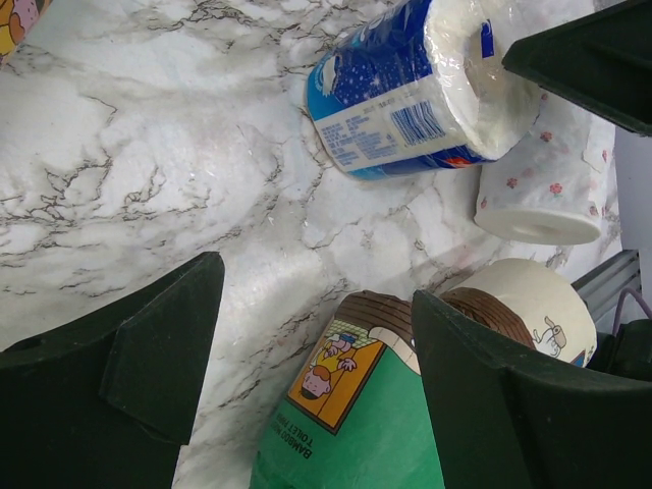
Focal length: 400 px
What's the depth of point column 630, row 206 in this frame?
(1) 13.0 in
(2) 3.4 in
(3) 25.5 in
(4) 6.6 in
(3)
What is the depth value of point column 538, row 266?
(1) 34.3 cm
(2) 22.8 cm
(1)
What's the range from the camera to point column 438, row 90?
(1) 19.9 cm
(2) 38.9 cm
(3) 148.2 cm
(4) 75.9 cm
(1)
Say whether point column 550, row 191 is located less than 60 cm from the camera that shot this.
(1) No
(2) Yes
(2)
